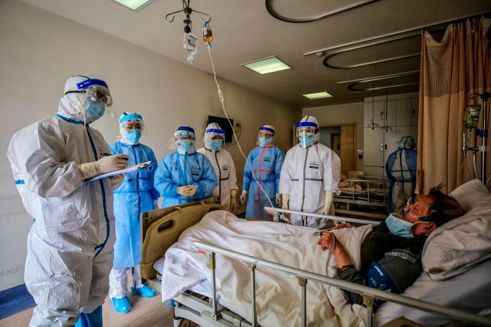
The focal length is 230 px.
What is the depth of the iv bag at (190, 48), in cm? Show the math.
Edge pixels: (190, 32), (190, 63)
Actual size: about 21.0 cm
Apparent size = 63 - 32 = 31 px
Distance from the camera = focal length * actual size / apparent size = 230 * 21.0 / 31 = 155.8 cm
